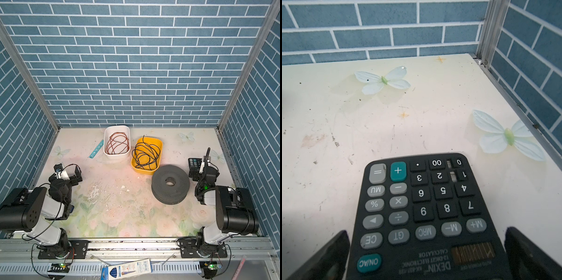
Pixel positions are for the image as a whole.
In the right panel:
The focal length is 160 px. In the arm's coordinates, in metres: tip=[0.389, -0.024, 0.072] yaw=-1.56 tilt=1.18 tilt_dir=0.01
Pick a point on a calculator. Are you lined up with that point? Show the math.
Calculator: pixel (422, 206)
Where the gripper would land, going straight down: (423, 248)
Offset right in the picture ~ -0.001 m
Offset up in the picture ~ 0.032 m
Picture right, in the arm's axes = (cos(yaw), sin(yaw)) = (cos(-1.56), sin(-1.56)) = (0.011, -1.000)
Picture up, in the arm's axes = (-sin(yaw), cos(yaw)) = (1.000, 0.011)
Move = offset right * picture right + offset up * picture up = -0.001 * (0.011, -1.000) + 0.032 * (1.000, 0.011) = (0.032, 0.001) m
Goal = tip + move = (0.389, -0.024) + (0.032, 0.001) = (0.421, -0.023) m
Length of the move = sqrt(0.032**2 + 0.001**2) = 0.032 m
Lined up (within 0.02 m)? 0.032 >= 0.02, so no
